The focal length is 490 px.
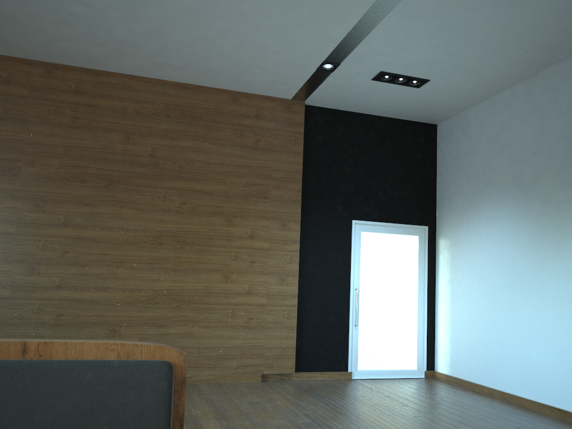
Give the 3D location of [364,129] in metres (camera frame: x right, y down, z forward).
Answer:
(1.12, -1.53, 7.05)

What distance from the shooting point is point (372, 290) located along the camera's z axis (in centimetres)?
691

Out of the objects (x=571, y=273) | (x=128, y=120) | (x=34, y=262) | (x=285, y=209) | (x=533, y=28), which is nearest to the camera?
(x=533, y=28)

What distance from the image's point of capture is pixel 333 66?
5606 millimetres

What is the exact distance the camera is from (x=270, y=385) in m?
6.03

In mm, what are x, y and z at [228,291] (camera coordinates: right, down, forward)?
(-717, 682, 6194)

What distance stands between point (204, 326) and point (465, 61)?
4.26 metres

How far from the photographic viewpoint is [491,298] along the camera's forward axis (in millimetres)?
6048

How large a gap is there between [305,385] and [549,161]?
149 inches

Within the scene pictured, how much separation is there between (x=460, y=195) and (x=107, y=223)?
15.1ft

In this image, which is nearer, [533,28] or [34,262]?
[533,28]

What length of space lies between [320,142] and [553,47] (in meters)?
2.95

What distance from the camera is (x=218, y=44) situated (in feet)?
17.1

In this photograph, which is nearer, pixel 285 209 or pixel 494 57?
pixel 494 57

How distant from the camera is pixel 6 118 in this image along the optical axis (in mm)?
5622

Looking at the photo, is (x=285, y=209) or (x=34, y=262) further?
(x=285, y=209)

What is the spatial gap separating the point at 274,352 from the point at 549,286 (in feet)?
10.7

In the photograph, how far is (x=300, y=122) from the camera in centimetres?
667

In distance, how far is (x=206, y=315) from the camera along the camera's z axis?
6.09 meters

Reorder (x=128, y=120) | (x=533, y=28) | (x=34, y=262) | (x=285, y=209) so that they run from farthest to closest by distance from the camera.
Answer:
(x=285, y=209)
(x=128, y=120)
(x=34, y=262)
(x=533, y=28)

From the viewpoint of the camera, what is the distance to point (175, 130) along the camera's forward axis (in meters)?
6.17

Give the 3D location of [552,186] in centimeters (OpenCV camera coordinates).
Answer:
(284, -54, 526)

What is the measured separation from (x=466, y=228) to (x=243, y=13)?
156 inches
